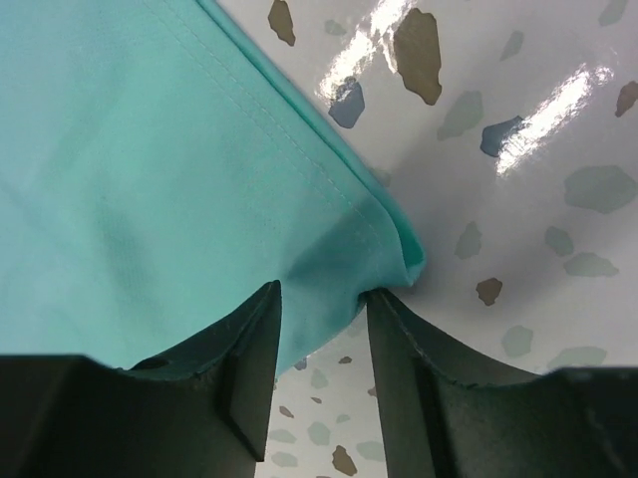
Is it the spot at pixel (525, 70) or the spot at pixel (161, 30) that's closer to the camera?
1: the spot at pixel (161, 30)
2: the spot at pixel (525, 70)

2

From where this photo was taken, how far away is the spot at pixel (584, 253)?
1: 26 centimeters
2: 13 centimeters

2

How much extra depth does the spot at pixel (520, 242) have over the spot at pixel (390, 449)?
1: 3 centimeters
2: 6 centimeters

1

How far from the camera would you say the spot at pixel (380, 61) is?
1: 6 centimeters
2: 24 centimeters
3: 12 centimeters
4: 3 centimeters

3

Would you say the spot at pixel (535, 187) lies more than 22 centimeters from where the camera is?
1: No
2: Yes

1

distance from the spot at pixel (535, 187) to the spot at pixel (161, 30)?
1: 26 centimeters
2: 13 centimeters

2

